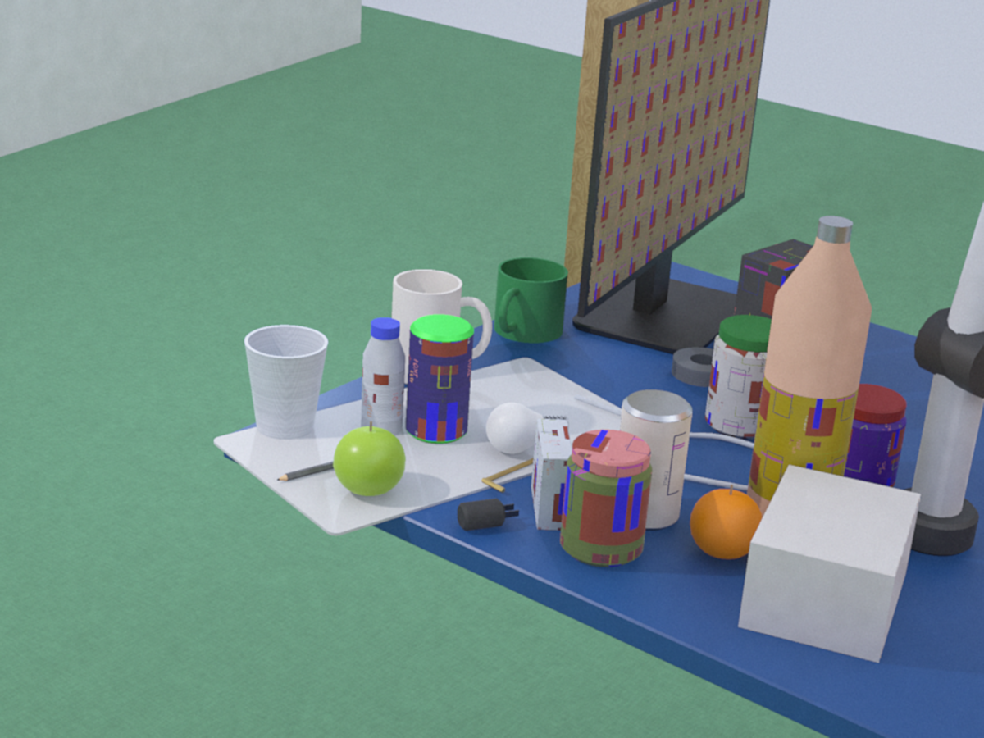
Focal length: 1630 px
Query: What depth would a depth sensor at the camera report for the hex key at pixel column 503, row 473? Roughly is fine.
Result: About 1.6 m from the camera.
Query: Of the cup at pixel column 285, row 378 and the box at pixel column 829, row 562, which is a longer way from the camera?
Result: The cup, it's more distant.
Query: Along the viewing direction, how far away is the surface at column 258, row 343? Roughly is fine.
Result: Around 1.7 m.
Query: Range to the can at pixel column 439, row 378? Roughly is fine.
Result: Roughly 1.7 m from the viewpoint.
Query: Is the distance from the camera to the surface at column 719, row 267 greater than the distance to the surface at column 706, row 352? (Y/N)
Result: Y
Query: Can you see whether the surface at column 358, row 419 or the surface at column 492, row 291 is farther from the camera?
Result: The surface at column 492, row 291 is further.
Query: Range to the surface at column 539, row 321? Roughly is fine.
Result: Maybe 2.0 m.
